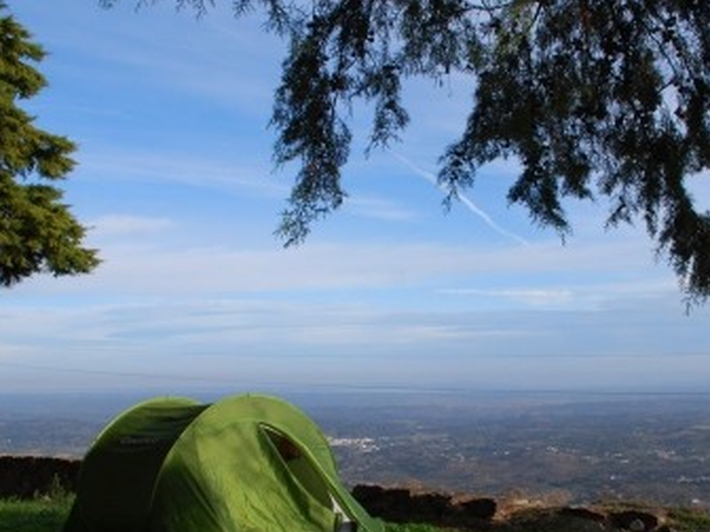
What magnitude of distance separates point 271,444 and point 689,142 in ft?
18.2

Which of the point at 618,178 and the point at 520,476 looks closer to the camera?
the point at 618,178

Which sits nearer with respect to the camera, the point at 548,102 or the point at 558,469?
the point at 548,102

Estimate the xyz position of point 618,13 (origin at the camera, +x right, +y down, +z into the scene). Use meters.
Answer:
(1.93, -1.85, 6.67)

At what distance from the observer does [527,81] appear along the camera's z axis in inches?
266

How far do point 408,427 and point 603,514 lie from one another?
58.5 metres

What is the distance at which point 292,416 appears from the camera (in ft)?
34.4

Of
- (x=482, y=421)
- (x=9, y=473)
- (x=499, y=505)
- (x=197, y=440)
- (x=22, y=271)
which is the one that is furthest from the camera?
(x=482, y=421)

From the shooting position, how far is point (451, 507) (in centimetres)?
1154

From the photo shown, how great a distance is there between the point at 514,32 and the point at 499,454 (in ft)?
124

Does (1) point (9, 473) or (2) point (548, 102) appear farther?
(1) point (9, 473)

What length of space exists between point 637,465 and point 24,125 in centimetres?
2494

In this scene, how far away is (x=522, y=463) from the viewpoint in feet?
120

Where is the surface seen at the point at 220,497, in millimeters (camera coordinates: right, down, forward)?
(-1324, 2300, 9195)

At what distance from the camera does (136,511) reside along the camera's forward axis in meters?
9.25

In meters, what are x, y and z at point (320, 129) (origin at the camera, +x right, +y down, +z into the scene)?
(-0.24, -0.95, 6.48)

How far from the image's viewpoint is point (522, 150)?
688cm

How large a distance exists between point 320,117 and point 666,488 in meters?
22.6

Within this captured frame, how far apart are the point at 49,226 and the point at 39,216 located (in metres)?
0.36

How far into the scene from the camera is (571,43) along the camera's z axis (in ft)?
22.1

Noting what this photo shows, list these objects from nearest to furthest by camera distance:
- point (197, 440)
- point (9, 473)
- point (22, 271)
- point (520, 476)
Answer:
point (197, 440)
point (9, 473)
point (22, 271)
point (520, 476)

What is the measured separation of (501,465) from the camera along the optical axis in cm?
3659

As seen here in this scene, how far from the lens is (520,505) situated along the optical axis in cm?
1165
